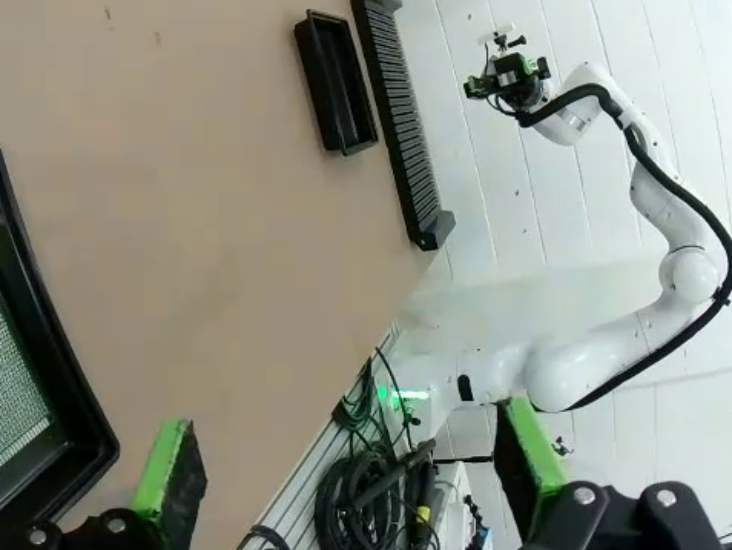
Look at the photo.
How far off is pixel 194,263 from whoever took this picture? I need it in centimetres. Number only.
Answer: 41.9
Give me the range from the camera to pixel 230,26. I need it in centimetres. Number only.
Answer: 50.3
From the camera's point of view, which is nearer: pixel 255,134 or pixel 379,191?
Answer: pixel 255,134
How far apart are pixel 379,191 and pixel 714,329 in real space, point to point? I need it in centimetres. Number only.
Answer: 175.3
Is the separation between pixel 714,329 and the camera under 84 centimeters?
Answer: No.
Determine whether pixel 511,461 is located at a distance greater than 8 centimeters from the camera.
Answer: Yes.
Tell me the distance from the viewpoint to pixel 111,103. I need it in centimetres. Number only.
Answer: 35.0
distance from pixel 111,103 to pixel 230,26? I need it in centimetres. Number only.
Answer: 20.4
